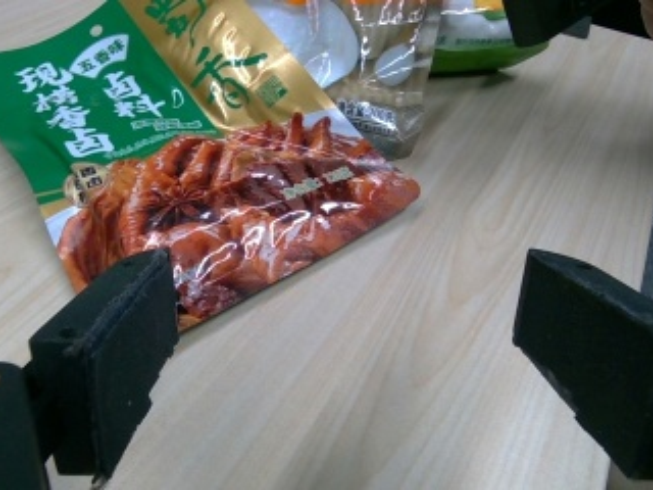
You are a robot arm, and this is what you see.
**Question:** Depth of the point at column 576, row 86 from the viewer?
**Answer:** 324 millimetres

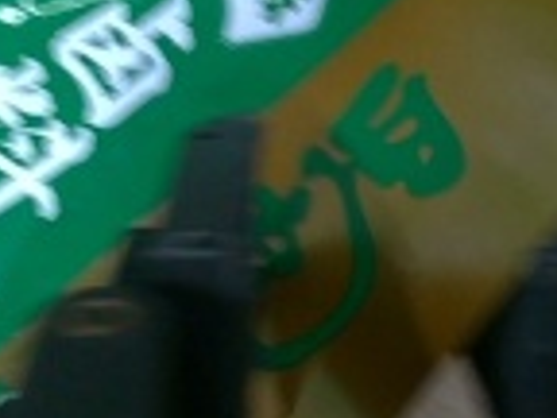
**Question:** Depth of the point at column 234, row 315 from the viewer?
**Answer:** 75 millimetres

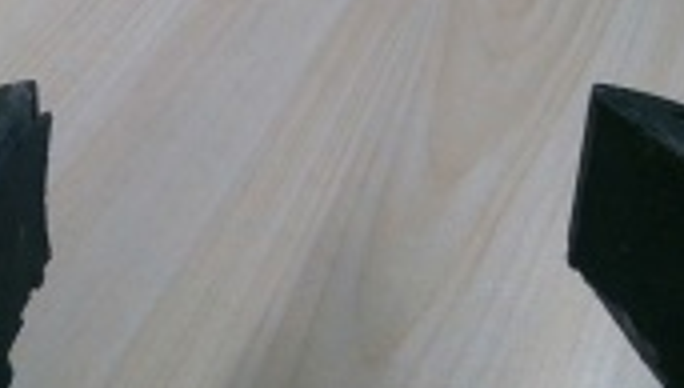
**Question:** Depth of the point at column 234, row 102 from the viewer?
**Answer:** 185 millimetres

